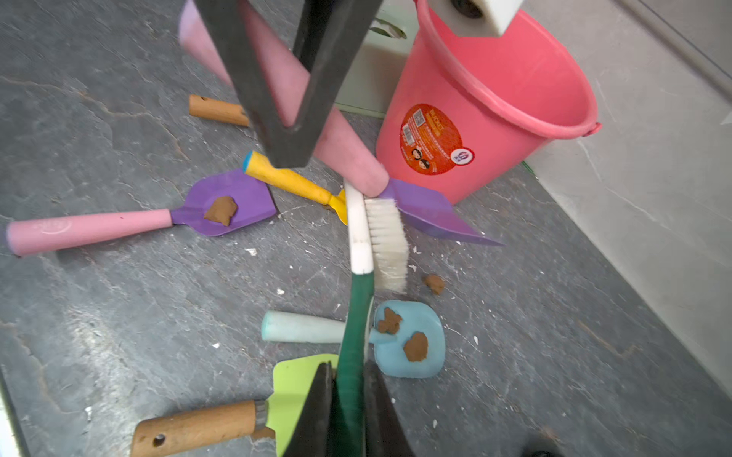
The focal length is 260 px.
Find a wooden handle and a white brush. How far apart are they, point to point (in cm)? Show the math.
Wooden handle: at (198, 427), depth ≈ 18.7 cm
White brush: at (380, 237), depth ≈ 11.9 cm
Offset across the image ≈ 18.2 cm
Depth offset = 18.7 − 11.9 = 6.8 cm
Distance = √(offset across the image² + depth offset²) = √(18.2² + 6.8²) = 19.4 cm
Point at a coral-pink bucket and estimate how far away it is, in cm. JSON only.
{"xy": [495, 99], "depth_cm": 20.2}
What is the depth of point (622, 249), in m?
0.471
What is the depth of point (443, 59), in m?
0.210
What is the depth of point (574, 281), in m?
0.418
